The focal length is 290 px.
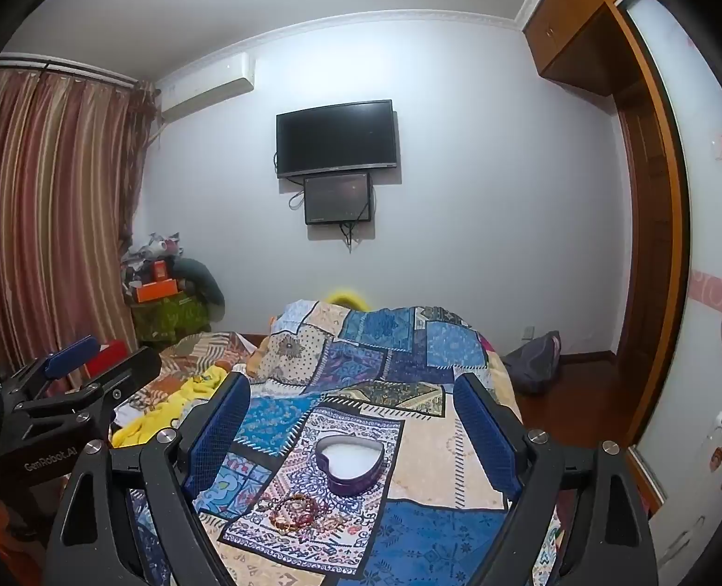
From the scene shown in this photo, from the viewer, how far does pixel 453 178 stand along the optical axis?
1546 mm

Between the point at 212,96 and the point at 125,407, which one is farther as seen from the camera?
the point at 212,96

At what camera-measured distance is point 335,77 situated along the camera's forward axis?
1.493m

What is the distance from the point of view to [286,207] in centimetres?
173.3

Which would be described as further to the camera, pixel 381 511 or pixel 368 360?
pixel 368 360

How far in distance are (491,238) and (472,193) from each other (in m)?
0.295

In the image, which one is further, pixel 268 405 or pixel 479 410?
pixel 268 405

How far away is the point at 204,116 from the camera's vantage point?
1663 mm

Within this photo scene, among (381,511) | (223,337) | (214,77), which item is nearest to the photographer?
(381,511)

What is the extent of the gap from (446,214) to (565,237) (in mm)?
835

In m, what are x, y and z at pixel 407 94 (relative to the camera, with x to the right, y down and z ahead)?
(0.302, -1.234, 1.461)

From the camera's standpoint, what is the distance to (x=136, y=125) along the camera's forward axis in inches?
60.48

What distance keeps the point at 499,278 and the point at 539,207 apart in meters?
0.539

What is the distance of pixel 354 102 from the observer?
1.459 meters

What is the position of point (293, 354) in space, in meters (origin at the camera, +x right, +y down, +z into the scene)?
(-0.211, 0.192, 0.867)

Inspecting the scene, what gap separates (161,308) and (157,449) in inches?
72.52

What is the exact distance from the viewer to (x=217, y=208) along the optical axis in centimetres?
179.8

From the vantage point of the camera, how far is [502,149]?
1.451 meters

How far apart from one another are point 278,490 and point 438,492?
225 mm

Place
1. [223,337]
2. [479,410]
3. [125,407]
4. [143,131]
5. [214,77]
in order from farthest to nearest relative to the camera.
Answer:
[143,131]
[214,77]
[223,337]
[125,407]
[479,410]

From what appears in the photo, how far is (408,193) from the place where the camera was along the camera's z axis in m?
1.608

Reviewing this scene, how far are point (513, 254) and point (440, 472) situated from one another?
1561mm

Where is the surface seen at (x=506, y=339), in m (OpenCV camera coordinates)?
(0.967, 0.301, 1.716)
